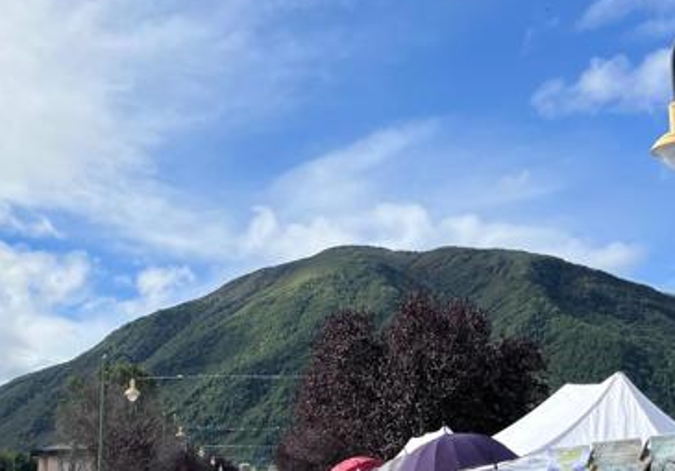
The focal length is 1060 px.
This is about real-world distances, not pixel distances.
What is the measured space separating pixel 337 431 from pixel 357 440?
4.93ft

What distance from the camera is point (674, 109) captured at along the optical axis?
11.7 m

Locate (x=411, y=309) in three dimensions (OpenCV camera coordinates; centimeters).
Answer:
(264, 268, 3832)

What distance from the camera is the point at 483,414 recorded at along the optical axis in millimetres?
37360

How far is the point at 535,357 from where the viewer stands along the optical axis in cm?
3914

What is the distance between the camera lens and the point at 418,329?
37.6 meters

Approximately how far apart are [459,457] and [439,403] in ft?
80.2

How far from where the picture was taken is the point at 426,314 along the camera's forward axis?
3769 centimetres

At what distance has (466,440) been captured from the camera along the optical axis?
42.7 ft

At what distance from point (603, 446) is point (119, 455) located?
195 feet

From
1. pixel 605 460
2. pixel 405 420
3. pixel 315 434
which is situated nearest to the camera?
pixel 605 460

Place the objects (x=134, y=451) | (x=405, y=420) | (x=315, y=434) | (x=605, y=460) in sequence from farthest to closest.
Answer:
(x=134, y=451)
(x=315, y=434)
(x=405, y=420)
(x=605, y=460)

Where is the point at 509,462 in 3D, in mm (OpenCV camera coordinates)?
(2107, 2798, 13067)

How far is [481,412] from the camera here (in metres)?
37.3

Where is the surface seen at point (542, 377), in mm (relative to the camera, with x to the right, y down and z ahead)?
(8866, 6204, 46502)

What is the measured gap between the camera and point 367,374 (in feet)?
132

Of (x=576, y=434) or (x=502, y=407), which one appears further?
(x=502, y=407)

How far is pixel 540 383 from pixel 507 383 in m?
3.29

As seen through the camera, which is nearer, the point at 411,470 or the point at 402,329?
the point at 411,470

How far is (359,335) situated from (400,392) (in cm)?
446

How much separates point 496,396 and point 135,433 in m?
36.9

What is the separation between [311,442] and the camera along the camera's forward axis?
49.0m

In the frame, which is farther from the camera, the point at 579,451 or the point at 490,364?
the point at 490,364
